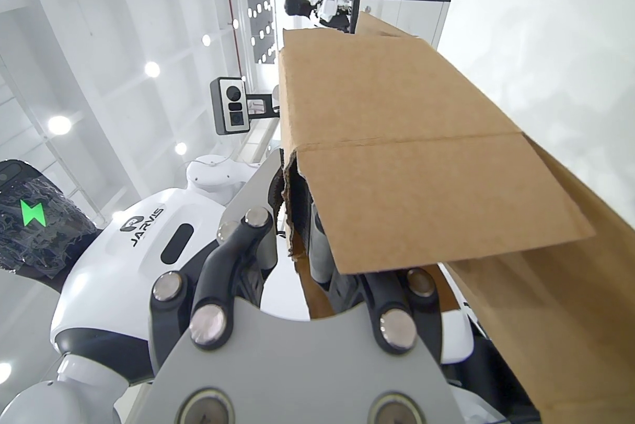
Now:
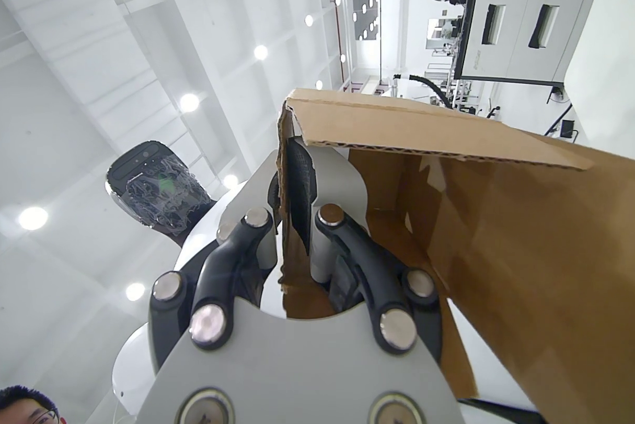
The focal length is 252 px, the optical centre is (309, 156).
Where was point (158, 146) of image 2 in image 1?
[19, 167]
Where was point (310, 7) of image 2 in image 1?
[207, 27]
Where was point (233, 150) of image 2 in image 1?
[120, 180]
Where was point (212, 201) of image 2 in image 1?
[98, 230]
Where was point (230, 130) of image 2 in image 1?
[115, 157]
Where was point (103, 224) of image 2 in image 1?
out of view
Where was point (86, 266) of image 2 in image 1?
out of view
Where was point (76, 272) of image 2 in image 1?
out of view
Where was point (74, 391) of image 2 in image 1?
out of view
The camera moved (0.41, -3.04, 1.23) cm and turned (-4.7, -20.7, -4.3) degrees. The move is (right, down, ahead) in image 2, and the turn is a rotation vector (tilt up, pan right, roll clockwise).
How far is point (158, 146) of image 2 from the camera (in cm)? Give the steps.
Same point in image 1: (19, 167)
Lens distortion: too large to triangulate
Depth ≈ 52.8 cm
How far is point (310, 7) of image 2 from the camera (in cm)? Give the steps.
Same point in image 1: (207, 27)
Lens distortion: small
Without the rotation = (207, 27) rotated by (4.7, 20.7, 4.3) degrees = (311, 6)
Parallax in x = 311 - 310 = 1 px, too small to triangulate
Depth ≈ 611.2 cm
